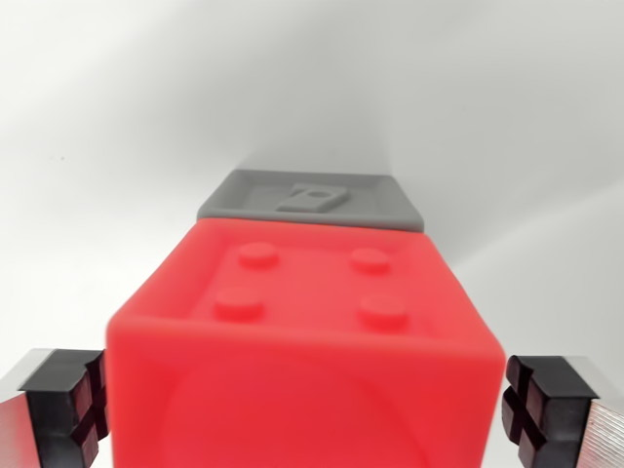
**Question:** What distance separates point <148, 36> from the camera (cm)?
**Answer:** 15.3

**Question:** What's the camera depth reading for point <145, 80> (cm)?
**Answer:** 15.7

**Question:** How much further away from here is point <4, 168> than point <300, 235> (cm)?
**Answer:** 5.7

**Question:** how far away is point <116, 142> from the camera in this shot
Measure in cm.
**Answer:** 16.3

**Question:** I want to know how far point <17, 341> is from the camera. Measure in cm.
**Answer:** 18.7

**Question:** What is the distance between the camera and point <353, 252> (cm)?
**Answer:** 10.3

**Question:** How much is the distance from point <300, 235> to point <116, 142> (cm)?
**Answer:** 8.8

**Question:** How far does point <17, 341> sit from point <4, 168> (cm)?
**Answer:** 6.6

